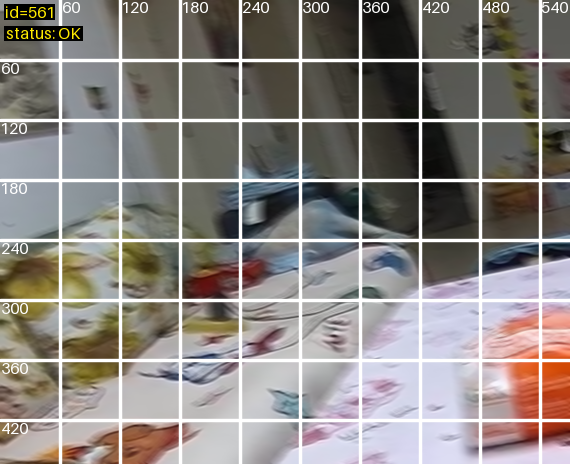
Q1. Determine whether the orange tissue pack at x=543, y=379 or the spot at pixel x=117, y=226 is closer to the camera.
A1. Comparing the orange tissue pack at x=543, y=379 and the spot at pixel x=117, y=226, the smaller distance from the camera belongs to the orange tissue pack at x=543, y=379.

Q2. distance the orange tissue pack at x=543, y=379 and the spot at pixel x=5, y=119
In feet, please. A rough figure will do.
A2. The estimated distance from the spot at pixel x=5, y=119 to the orange tissue pack at x=543, y=379 is 6 ft.

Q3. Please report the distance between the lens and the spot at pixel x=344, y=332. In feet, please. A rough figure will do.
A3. Measured from the camera, the spot at pixel x=344, y=332 is 4 ft away.

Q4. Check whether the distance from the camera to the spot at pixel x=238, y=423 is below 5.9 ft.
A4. Yes

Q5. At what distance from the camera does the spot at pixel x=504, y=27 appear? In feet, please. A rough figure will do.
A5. The distance between the camera and the spot at pixel x=504, y=27 comes out to 12 ft.

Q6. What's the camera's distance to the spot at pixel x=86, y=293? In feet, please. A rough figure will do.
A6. The distance between the camera and the spot at pixel x=86, y=293 comes out to 5 ft.

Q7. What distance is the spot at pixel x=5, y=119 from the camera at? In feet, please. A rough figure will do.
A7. The spot at pixel x=5, y=119 is at a depth of 6 ft.

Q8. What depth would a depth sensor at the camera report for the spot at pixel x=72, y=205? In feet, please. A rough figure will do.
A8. The photo places the spot at pixel x=72, y=205 at a depth of 6 ft.

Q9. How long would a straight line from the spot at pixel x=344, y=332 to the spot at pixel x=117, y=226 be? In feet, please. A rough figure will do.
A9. Straight-line distance, the spot at pixel x=344, y=332 to the spot at pixel x=117, y=226: 2 ft.

